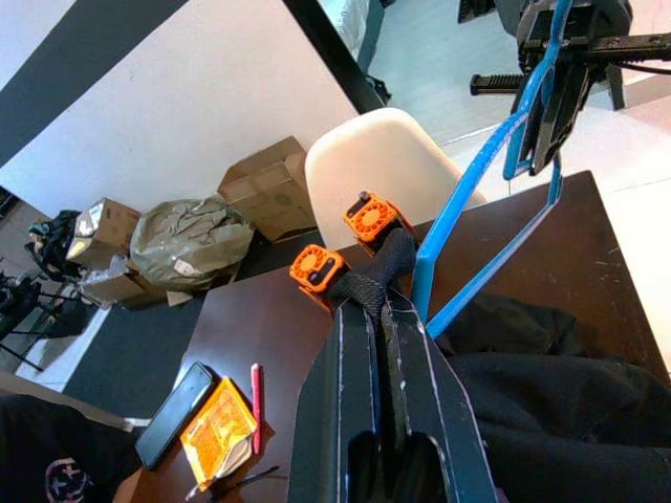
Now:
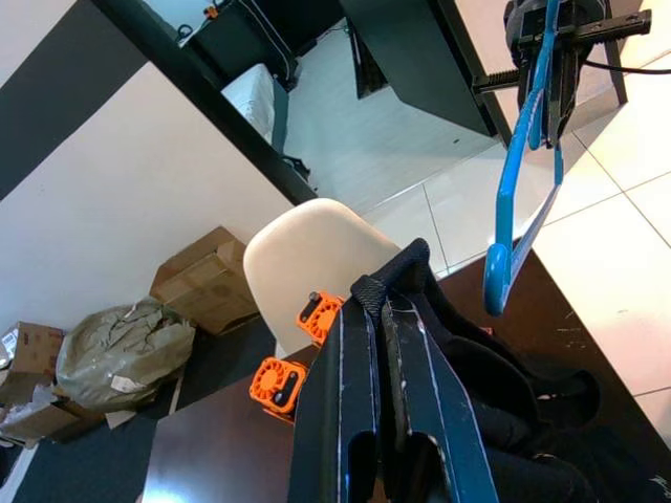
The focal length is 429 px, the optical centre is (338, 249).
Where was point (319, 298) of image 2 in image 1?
[368, 197]
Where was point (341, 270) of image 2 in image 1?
[397, 186]
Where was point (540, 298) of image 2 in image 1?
[589, 231]
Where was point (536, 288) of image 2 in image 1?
[587, 221]
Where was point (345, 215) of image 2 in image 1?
[412, 129]
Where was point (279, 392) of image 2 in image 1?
[315, 273]
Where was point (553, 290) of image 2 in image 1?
[605, 225]
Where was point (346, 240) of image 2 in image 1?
[408, 155]
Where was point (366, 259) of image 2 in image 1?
[424, 178]
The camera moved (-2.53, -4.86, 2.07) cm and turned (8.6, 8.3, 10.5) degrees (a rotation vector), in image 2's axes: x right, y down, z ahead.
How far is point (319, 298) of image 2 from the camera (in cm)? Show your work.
Same point in image 1: (368, 197)
Lens distortion: small
Without the rotation = (368, 197) rotated by (-8.6, -8.3, -10.5) degrees = (302, 262)
Parallax in y = 262 - 298 = -36 px
Pixels from centre = 262 - 249 = 13 px
Depth = (focal length * move down - pixels from centre * move ahead) / parallax = (429 * (-4.86) - 13 * 2.07) / (-36) = (-2084.94 - 26.91) / (-36) = -2111.85 / (-36) = 58.7 cm
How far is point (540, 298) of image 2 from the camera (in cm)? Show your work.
Same point in image 1: (589, 231)
Lens distortion: small
Without the rotation = (589, 231) rotated by (-8.6, -8.3, -10.5) degrees = (510, 257)
Parallax in y = 257 - 298 = -41 px
Pixels from centre = 257 - 249 = 8 px
Depth = (focal length * move down - pixels from centre * move ahead) / parallax = (429 * (-4.86) - 8 * 2.07) / (-41) = (-2084.94 - 16.56) / (-41) = -2101.5 / (-41) = 51.3 cm
